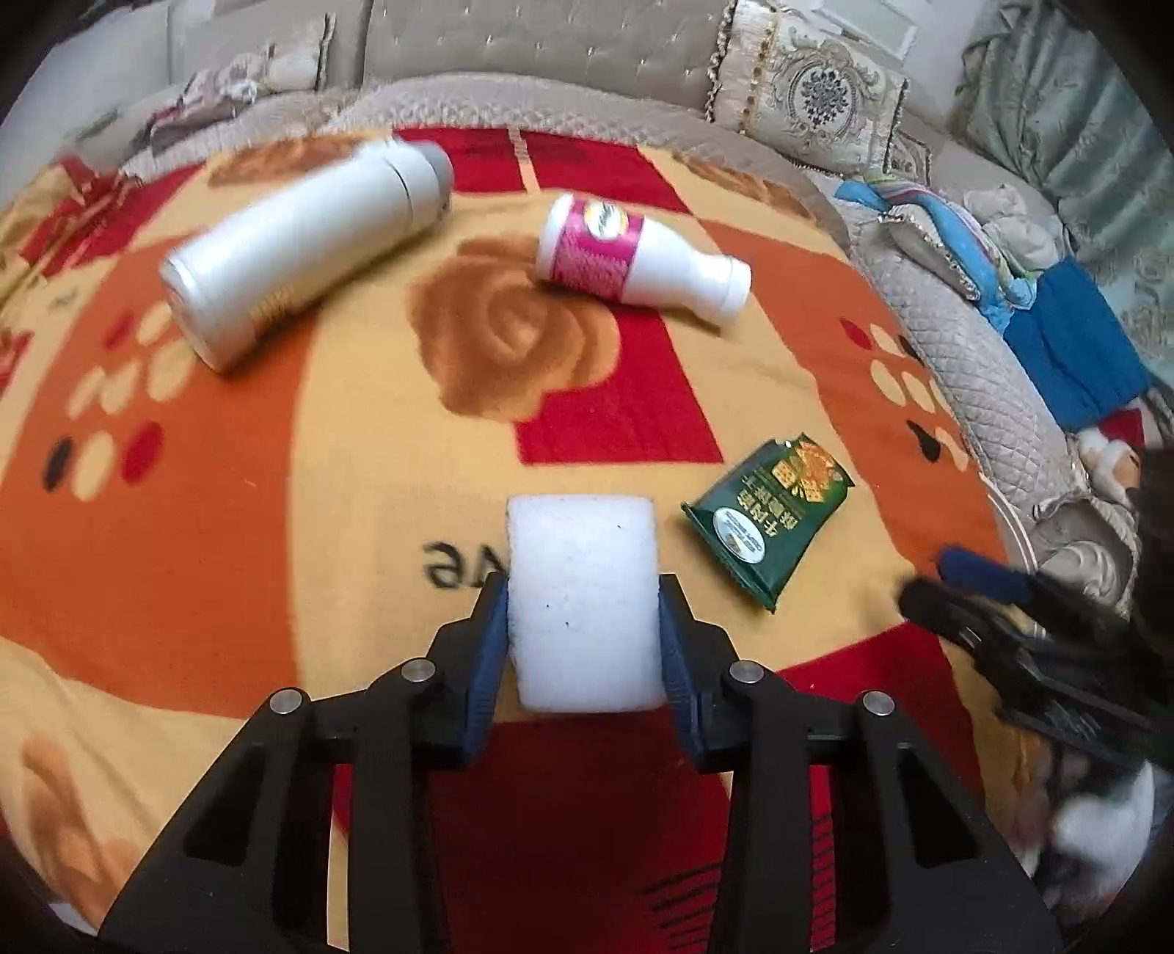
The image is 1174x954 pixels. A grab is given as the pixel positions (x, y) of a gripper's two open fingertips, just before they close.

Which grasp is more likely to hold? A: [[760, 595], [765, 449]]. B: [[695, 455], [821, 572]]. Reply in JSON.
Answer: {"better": "B", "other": "too_narrow"}

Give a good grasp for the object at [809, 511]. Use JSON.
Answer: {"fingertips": [[712, 452], [820, 561]]}

